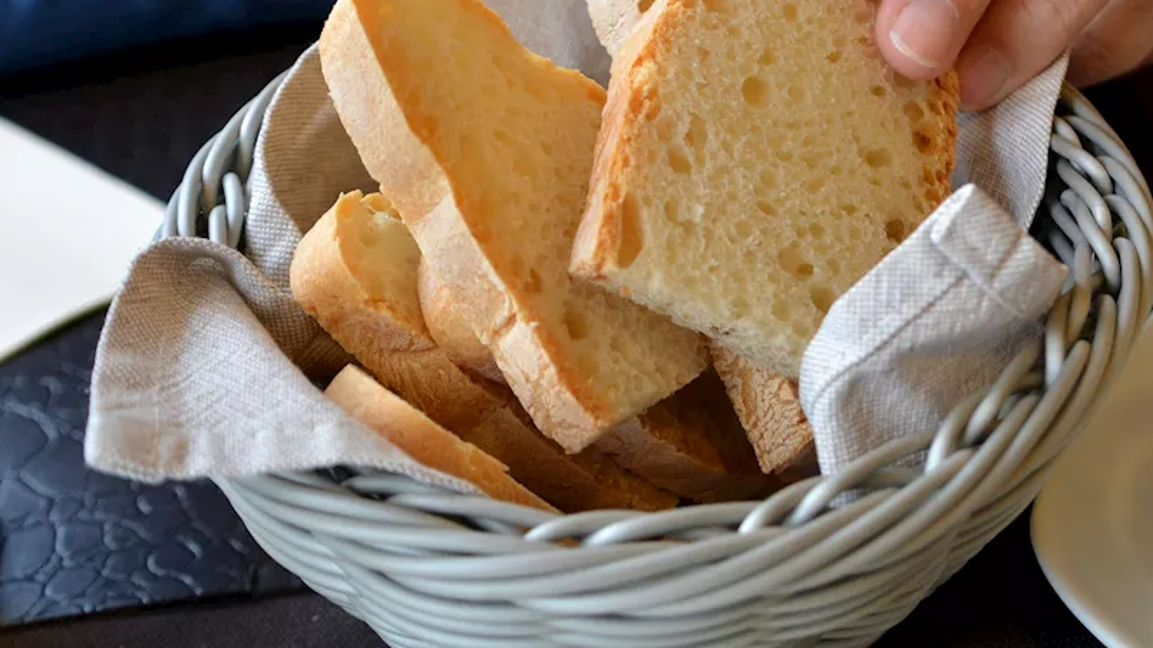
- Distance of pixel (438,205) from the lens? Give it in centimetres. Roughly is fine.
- 38 centimetres
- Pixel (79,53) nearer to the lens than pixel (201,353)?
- No
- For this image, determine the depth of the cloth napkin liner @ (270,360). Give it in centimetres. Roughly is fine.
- 35 centimetres
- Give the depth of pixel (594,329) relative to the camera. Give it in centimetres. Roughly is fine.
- 38 centimetres
